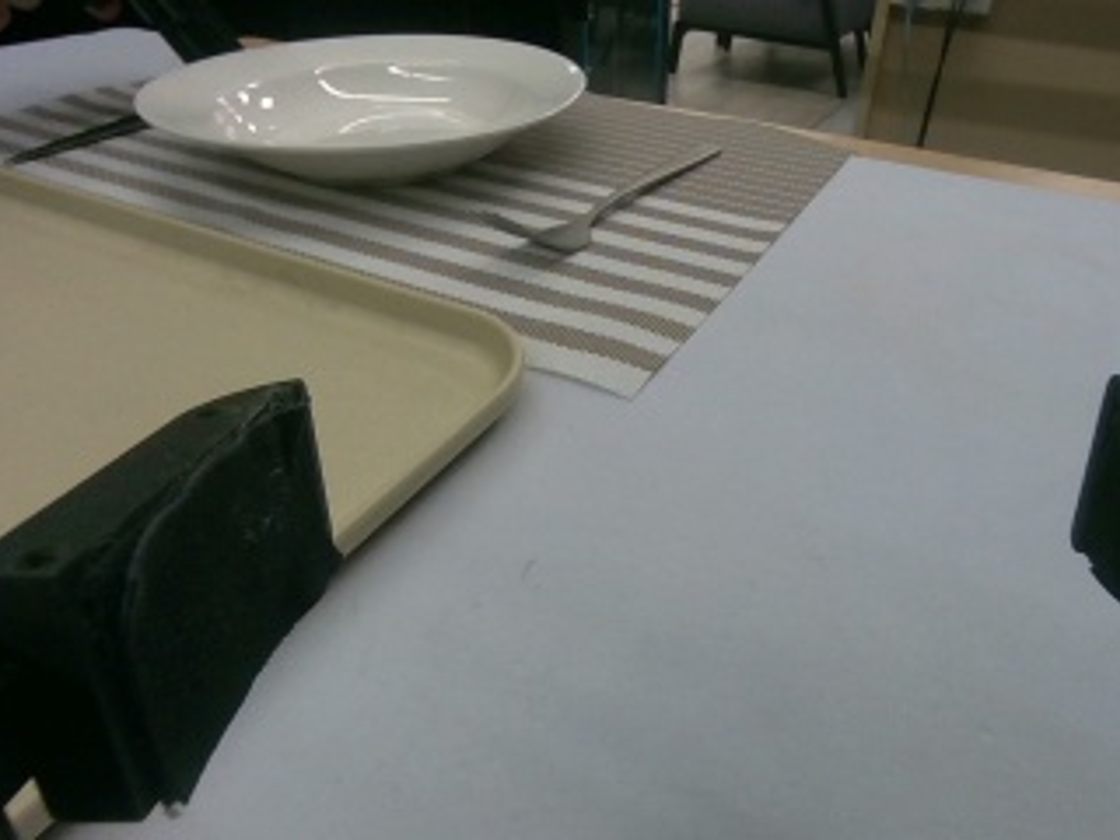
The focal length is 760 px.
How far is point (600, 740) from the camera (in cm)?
14.6
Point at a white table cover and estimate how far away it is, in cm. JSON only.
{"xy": [817, 526], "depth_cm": 19.2}
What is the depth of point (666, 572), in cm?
18.0
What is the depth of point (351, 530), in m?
0.17
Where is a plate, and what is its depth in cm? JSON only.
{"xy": [362, 85], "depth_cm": 44.2}
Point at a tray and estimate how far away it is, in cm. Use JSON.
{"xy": [169, 334], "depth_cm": 25.0}
